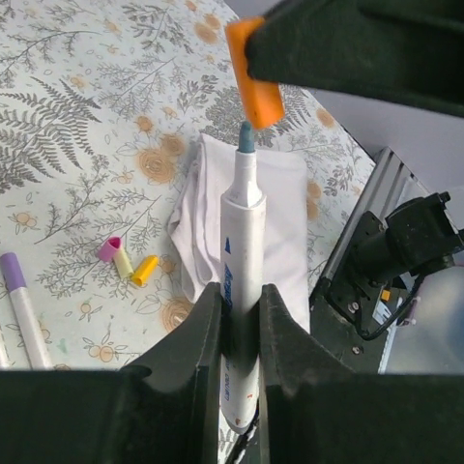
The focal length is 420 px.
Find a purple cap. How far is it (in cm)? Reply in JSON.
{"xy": [9, 261], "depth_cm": 32.2}
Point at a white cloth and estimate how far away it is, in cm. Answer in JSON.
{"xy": [193, 227], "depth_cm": 43.0}
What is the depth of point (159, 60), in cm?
53.8
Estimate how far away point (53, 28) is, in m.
0.46
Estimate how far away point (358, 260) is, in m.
0.56
